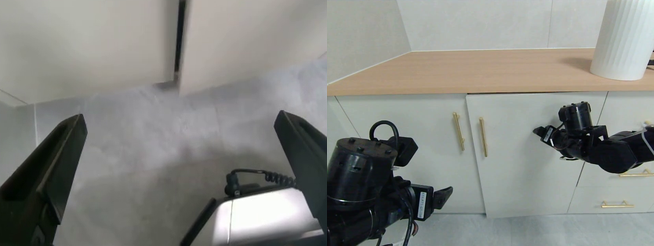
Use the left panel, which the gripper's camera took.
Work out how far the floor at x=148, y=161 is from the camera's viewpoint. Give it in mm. 747
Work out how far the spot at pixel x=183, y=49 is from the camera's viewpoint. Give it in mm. 517
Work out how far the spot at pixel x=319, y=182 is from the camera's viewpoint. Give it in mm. 94
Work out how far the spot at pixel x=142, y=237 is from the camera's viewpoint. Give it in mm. 703
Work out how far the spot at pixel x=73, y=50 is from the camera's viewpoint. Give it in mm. 440
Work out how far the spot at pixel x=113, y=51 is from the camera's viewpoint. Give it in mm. 467
